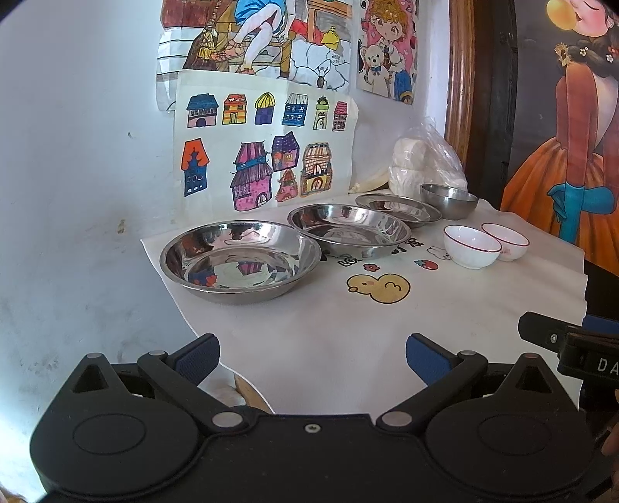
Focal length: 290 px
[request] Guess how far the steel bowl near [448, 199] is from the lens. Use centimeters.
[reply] 49.5 centimeters
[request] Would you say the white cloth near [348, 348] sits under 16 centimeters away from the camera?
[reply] no
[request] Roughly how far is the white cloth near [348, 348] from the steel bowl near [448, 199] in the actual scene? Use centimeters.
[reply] 40.8 centimeters
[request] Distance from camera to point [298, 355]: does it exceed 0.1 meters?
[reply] yes
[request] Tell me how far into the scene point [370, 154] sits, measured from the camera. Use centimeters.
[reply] 63.0 centimeters
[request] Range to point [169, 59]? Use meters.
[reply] 0.272 meters
